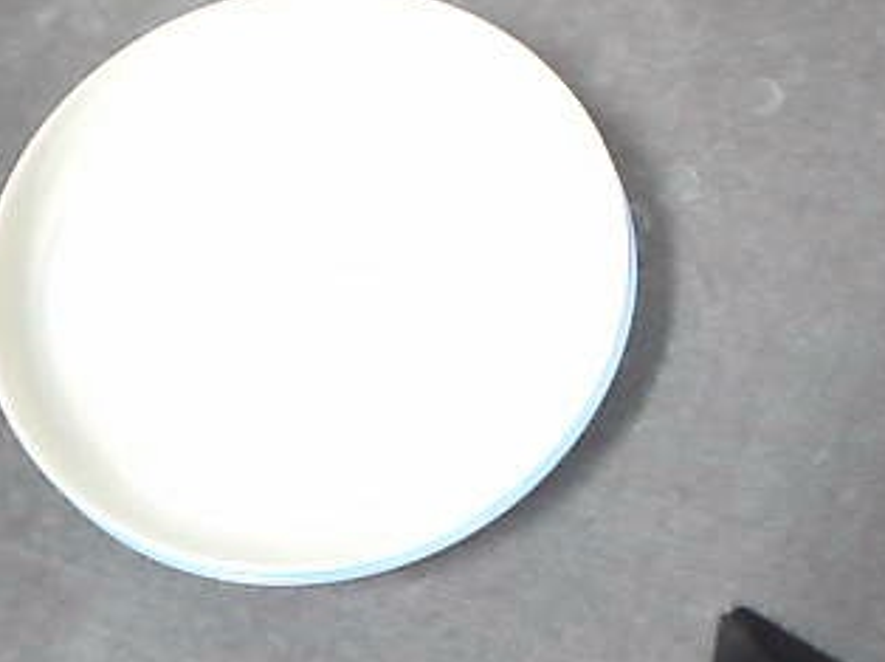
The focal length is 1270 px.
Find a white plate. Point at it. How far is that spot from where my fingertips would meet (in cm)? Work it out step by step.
Where the fingertips would meet: pixel (323, 653), depth ≈ 12.3 cm
White plate: pixel (311, 280), depth ≈ 41.7 cm
Ahead = object depth - fingertip depth = 41.7 - 12.3 = 29.4 cm
Right of the fingertips ≈ -0.1 cm
Down from the fingertips ≈ -5.2 cm
Straight-line distance = √(ahead² + right² + down²) = √(29.4² + (-0.1)² + (-5.2)²) = 29.9 cm
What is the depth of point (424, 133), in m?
0.432
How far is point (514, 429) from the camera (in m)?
0.371
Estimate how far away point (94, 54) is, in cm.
48.9
